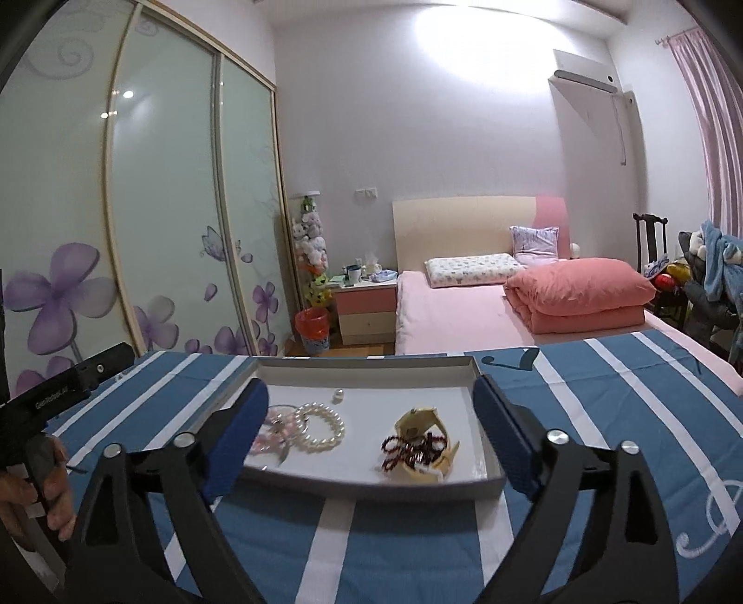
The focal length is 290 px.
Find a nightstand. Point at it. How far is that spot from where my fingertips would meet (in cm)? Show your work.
Where the fingertips would meet: pixel (373, 380), depth: about 12.9 cm
Nightstand: pixel (367, 307), depth: about 205.5 cm
Forward = object depth - fingertip depth = 205.5 - 12.9 = 192.6 cm
Right of the fingertips: about -3.0 cm
Down from the fingertips: about 0.4 cm
Straight-line distance = sqrt(forward^2 + right^2 + down^2) = sqrt(192.6^2 + (-3.0)^2 + 0.4^2) = 192.6 cm
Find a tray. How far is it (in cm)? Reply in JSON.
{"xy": [383, 389], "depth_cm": 37.6}
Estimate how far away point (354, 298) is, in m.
2.050
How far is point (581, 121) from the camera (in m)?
1.674
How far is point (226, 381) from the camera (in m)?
0.427
